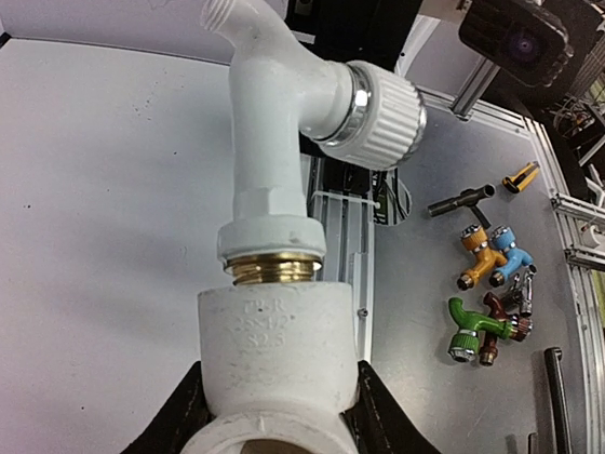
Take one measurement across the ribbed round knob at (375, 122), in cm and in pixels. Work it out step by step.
Physical size ≈ 3.4 cm
Edge pixels: (360, 164), (394, 75)
Size in pixels = √((394 − 360)² + (164 − 75)²) = 95 px
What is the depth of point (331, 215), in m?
0.513
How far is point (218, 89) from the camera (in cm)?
62.9
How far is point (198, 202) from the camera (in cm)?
49.6
